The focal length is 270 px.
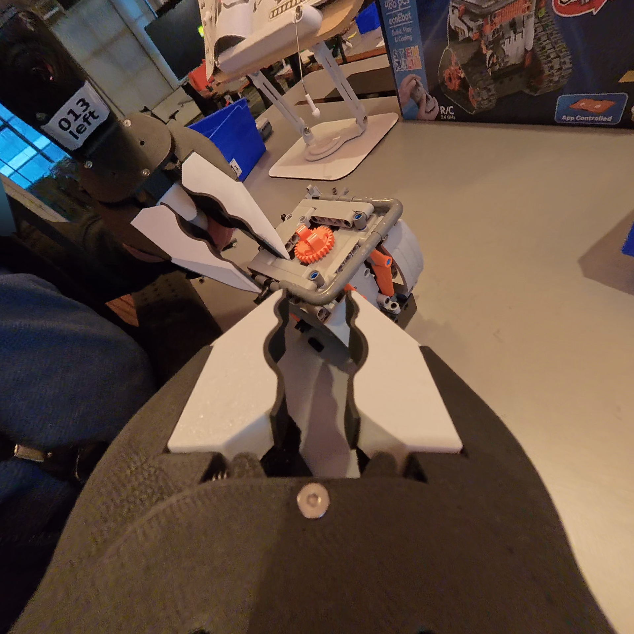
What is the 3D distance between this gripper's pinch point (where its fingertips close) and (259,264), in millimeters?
63

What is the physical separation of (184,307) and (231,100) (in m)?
4.785

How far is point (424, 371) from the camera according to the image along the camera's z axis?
8.4cm

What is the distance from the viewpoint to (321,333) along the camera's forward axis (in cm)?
26.8

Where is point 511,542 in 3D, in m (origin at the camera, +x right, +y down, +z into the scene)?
(0.033, 0.038, 0.045)

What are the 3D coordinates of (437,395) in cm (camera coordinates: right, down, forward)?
(3.4, 2.2, 7.5)

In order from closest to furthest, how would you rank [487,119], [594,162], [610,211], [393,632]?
1. [393,632]
2. [610,211]
3. [594,162]
4. [487,119]

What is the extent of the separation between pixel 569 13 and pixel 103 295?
54.9 cm

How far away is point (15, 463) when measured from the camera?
0.502 feet

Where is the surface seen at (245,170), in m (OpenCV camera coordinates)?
(-0.158, -0.325, 0.590)

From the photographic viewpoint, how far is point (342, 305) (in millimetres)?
164

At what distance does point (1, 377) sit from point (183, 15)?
6556 mm

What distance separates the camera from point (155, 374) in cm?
31.5

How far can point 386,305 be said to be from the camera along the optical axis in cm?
20.0

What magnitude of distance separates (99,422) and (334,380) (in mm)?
184

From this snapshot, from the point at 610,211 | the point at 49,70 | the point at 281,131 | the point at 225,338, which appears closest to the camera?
the point at 225,338

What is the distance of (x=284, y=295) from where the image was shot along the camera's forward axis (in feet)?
0.404

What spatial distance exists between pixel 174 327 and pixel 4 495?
9.07 inches

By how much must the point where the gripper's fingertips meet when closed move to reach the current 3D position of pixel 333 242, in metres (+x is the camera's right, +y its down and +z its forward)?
(0.010, -0.035, 0.026)

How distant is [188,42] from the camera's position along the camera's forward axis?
14.354 ft

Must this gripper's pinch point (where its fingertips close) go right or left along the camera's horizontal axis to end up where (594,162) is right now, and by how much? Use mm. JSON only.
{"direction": "right", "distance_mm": 247}

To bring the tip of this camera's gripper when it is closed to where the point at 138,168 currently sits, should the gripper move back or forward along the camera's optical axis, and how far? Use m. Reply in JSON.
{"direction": "forward", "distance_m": 0.033}

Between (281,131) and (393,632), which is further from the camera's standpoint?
(281,131)

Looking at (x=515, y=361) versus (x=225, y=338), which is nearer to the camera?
(x=225, y=338)

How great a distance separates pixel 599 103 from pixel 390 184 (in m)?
0.196

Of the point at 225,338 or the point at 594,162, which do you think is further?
the point at 594,162

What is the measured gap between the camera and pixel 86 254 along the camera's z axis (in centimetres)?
30.5
